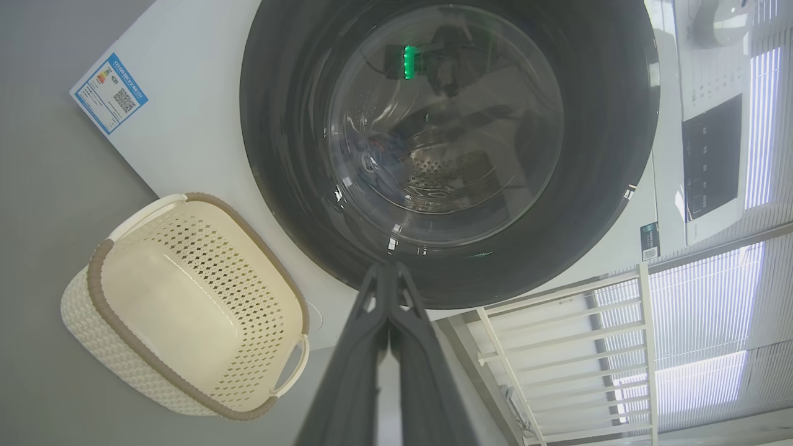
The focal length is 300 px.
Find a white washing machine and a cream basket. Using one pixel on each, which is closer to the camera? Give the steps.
White washing machine: pixel (185, 143), depth ≈ 42.2 cm
Cream basket: pixel (123, 366), depth ≈ 30.4 cm
Compare the depths: 30.4 < 42.2
Answer: cream basket
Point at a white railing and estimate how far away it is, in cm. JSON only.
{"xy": [557, 346], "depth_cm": 157.4}
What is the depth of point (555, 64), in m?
0.33
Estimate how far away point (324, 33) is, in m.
0.32
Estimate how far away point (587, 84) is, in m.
0.31
